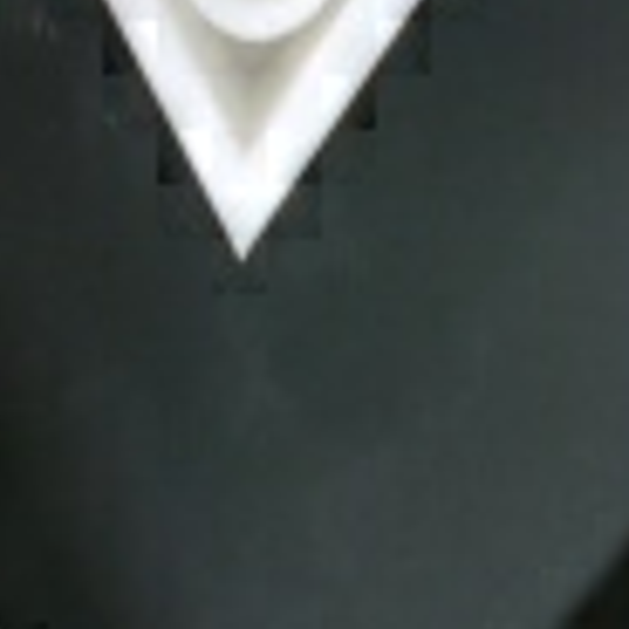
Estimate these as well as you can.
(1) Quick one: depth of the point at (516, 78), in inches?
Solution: Approximately 7 inches.
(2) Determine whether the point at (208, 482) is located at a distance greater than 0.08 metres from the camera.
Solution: yes
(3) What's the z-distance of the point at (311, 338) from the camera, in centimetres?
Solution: About 19 centimetres.
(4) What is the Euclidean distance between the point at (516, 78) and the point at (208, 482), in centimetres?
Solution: Straight line: 7 centimetres.
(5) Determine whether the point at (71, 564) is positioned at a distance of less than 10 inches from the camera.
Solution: yes
